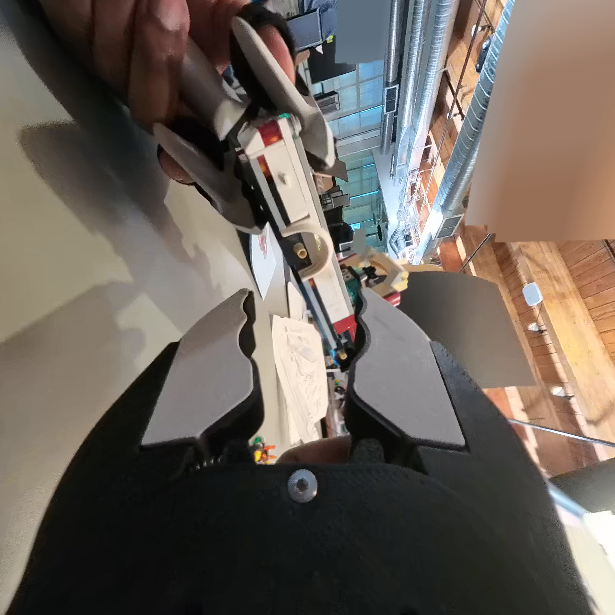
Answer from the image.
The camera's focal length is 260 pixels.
**Looking at this photo, would you say the spot at [189, 457] is nearer to the camera than the spot at [429, 108]? Reply YES or NO.**
YES

**Out of the spot at [585, 276] and the spot at [217, 118], which one is the farther away?**
the spot at [585, 276]

**For this image, determine the depth of the spot at [570, 544]. Measure in millimetres.**
471 millimetres

**Range to the spot at [539, 364] in millimetres?**
3714 millimetres

**In this photo, does the spot at [198, 447] lie less than 30 millimetres from the point the shot was taken from? Reply YES or NO.**
NO

**What is the true 3D distance from the spot at [198, 447] to the spot at [585, 276] in millimetres?**
4112 millimetres

